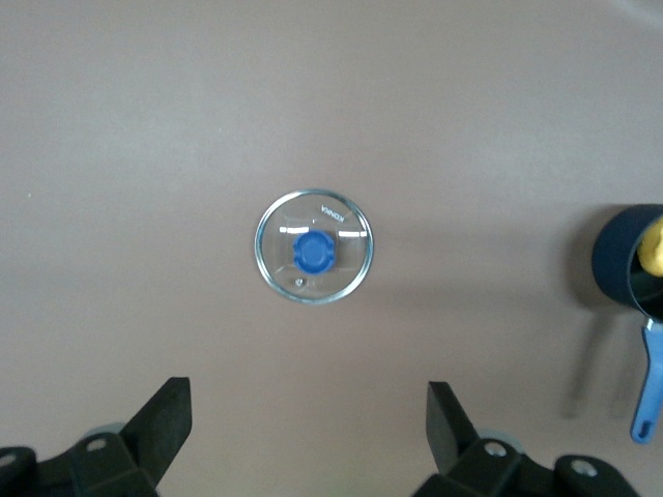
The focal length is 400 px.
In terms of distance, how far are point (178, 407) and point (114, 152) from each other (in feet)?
1.747

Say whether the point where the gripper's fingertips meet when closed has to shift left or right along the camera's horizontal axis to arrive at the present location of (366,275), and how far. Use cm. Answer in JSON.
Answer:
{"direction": "right", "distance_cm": 5.8}

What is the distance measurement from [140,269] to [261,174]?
9.01 inches

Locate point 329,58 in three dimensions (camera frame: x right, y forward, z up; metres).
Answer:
(-0.007, 0.555, 0.270)

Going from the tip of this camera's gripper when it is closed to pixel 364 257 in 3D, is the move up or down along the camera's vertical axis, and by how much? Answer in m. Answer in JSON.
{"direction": "up", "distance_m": 0.056}

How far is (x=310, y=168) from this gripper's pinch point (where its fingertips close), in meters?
0.453

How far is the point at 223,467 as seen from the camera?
2.121 ft

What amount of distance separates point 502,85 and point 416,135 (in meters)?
0.141

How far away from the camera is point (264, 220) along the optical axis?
585 mm

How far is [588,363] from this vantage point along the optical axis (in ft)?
2.105

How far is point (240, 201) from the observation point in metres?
0.581

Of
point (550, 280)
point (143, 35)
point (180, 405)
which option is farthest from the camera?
point (550, 280)

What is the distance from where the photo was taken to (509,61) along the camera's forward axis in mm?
564

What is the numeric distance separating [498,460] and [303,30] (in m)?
0.579

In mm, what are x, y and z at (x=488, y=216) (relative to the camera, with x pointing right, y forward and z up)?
(229, 598, 54)

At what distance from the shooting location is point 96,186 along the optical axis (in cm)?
57.0

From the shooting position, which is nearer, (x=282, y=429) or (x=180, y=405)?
(x=180, y=405)

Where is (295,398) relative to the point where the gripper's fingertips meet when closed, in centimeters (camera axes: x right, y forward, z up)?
(-5.1, 46.8, -16.7)

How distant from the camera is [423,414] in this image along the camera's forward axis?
64.4cm

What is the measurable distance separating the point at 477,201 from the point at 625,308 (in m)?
0.298

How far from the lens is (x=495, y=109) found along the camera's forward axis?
57.4 centimetres

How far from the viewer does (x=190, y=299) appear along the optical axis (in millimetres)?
601

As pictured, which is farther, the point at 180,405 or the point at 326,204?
the point at 326,204

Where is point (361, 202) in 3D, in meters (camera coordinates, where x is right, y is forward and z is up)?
(0.038, 0.588, 0.074)

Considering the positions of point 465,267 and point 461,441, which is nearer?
point 461,441

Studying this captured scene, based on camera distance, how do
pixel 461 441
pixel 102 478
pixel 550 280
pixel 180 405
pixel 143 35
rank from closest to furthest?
pixel 102 478 < pixel 461 441 < pixel 180 405 < pixel 143 35 < pixel 550 280

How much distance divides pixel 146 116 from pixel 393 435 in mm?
611
